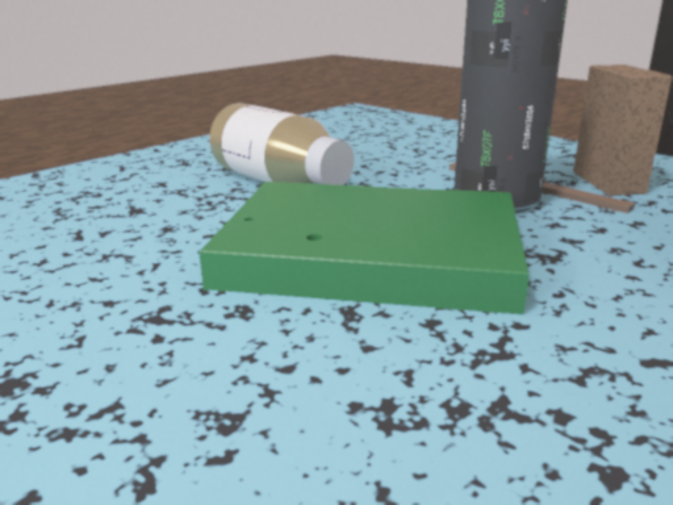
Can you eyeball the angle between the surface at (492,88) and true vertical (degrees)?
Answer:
0
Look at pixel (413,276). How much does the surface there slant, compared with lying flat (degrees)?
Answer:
90
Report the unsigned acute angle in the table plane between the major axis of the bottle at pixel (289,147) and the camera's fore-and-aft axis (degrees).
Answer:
44
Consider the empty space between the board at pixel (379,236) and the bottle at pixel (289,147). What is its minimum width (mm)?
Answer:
12
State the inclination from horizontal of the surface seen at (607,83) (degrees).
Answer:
90
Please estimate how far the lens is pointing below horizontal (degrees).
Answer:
25
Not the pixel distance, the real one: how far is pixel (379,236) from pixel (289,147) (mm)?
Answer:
118
